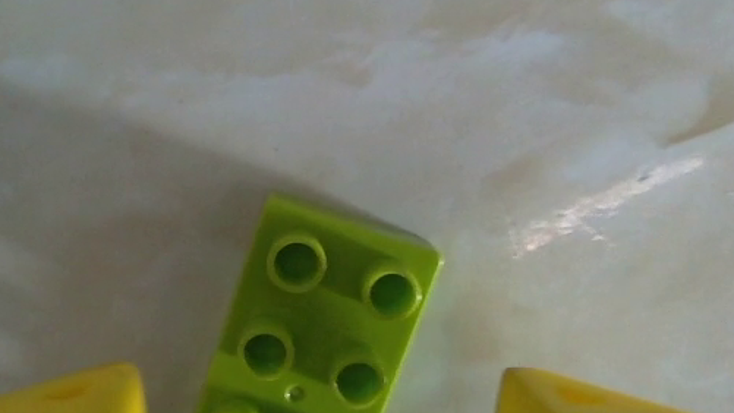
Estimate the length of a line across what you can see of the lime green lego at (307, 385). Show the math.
Physical span ≈ 3.0 cm
Edges: (217, 354), (381, 412)
Apparent span = √((381 − 217)² + (412 − 354)²) = 174 px
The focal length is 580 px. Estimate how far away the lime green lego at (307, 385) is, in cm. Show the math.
Distance = focal length × physical span / apparent span = 580 × 3.0 / 174 = 10.0 cm
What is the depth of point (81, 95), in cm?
10.0
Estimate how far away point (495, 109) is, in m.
0.102
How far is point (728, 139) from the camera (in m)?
0.104
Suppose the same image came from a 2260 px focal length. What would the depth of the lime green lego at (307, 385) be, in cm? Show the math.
Distance = focal length × physical span / apparent span = 2260 × 3.0 / 174 = 39.0 cm
